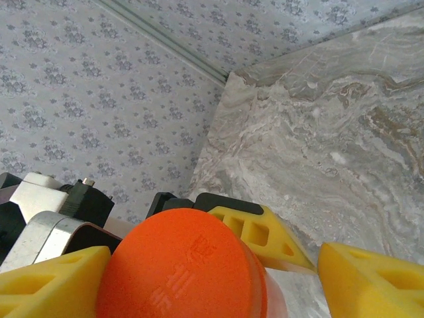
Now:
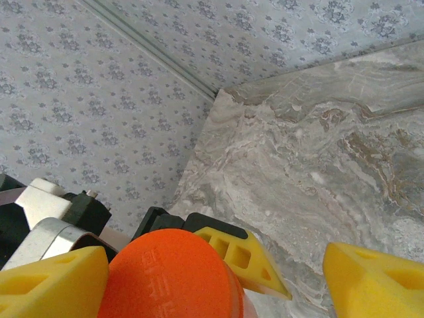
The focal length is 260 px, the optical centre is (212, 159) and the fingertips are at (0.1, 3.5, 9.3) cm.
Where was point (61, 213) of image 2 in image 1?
[58, 206]
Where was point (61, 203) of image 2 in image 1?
[56, 195]
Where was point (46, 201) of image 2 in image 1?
[41, 195]
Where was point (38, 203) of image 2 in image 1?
[32, 198]
